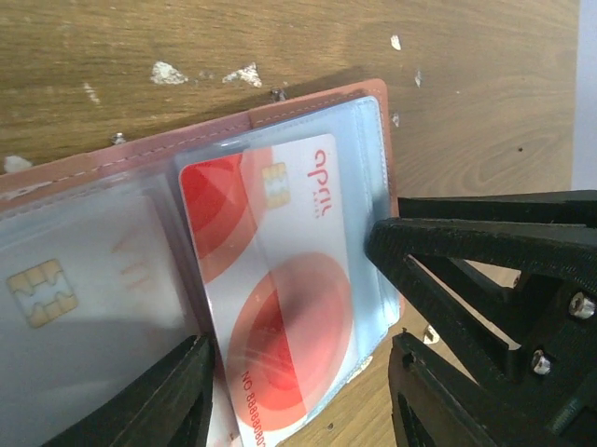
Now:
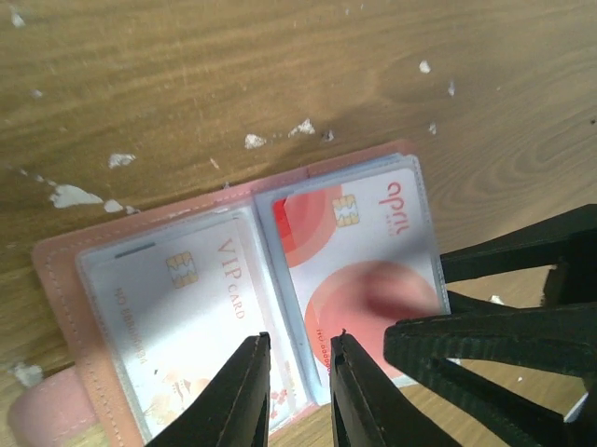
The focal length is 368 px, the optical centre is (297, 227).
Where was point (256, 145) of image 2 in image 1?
[171, 82]
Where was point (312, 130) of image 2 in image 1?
[257, 82]
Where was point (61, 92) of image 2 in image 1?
out of view
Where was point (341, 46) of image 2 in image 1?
out of view
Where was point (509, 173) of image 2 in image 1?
[457, 188]
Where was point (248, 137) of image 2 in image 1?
[159, 65]
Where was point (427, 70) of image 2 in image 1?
[398, 47]
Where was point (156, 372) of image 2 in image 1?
out of view
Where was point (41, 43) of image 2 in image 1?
out of view
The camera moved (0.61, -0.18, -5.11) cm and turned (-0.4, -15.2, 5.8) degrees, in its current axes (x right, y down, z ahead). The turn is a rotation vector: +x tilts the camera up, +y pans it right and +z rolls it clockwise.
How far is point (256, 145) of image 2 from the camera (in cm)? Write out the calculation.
In image 1: (171, 82)
Lens distortion: small
Without the rotation = (171, 82) rotated by (0.4, 15.2, -5.8) degrees = (260, 95)
Parallax in y = 95 - 145 = -50 px
Pixels from centre = 95 - 227 = -132 px
Depth = (focal length · move down - pixels from centre · move ahead) / parallax = (368 · (-0.18) - (-132) · (-5.11)) / (-50) = (-66.24 - 674.52) / (-50) = -740.76 / (-50) = 14.8 cm
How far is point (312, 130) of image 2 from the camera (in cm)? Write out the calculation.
In image 1: (257, 82)
Lens distortion: small
Without the rotation = (257, 82) rotated by (0.4, 15.2, -5.8) degrees = (340, 79)
Parallax in y = 79 - 130 = -51 px
Pixels from centre = 79 - 227 = -148 px
Depth = (focal length · move down - pixels from centre · move ahead) / parallax = (368 · (-0.18) - (-148) · (-5.11)) / (-51) = (-66.24 - 756.28) / (-51) = -822.52 / (-51) = 16.1 cm
